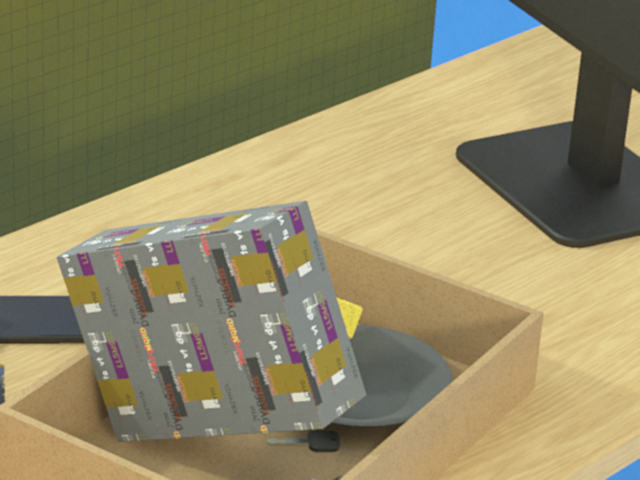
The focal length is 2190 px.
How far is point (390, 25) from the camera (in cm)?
273.6
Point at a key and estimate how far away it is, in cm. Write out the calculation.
Location: (312, 441)
Edges: (267, 442), (339, 442)
Apparent size = 339 - 267 = 72 px
Real size: about 5.7 cm
Distance = focal length * real size / apparent size = 2190 * 5.7 / 72 = 173.4 cm
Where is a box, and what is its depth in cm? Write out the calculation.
Location: (213, 325)
Edges: (179, 219), (244, 433)
Apparent size = sqrt((244 - 179)^2 + (433 - 219)^2) = 224 px
Real size: about 17.0 cm
Distance = focal length * real size / apparent size = 2190 * 17.0 / 224 = 166.2 cm
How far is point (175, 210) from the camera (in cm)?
206.2
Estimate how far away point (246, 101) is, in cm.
259.4
